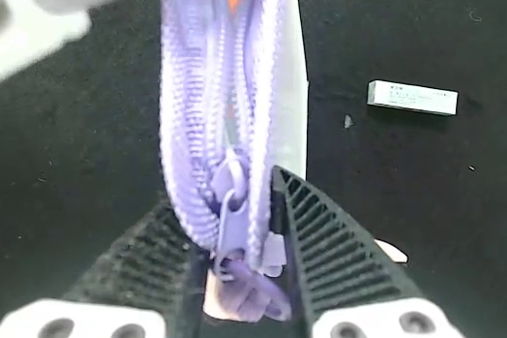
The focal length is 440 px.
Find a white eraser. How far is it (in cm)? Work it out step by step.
Position in the image: (383, 94)
Edge pixels: (367, 91), (456, 103)
Size in pixels = sqrt((456 - 367)**2 + (103 - 91)**2) = 90 px
Real size ~ 6.0 cm
Depth = focal length * real size / size in pixels = 440 * 6.0 / 90 = 29.3 cm
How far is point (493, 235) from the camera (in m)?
0.307
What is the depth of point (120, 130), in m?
0.286
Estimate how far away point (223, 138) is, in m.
0.115
